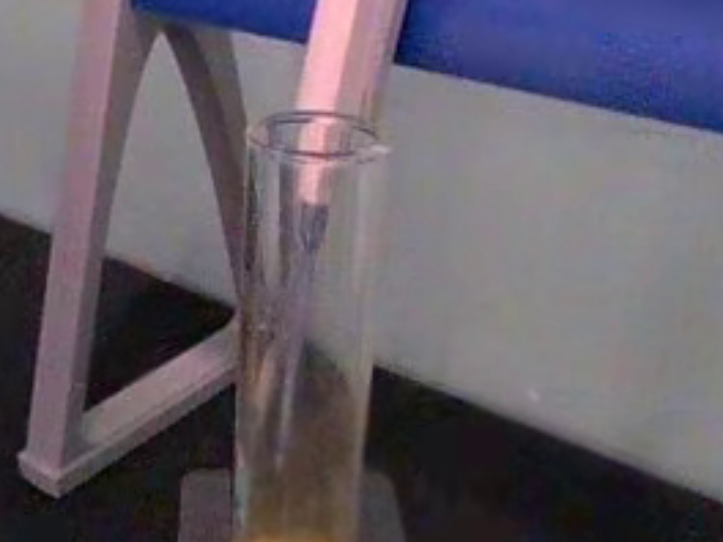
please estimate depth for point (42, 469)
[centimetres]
45.5
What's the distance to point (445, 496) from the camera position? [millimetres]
476
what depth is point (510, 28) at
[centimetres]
32.3
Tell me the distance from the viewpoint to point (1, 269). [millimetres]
636
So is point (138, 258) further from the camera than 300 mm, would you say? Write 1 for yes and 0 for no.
1
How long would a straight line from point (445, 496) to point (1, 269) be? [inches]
12.3
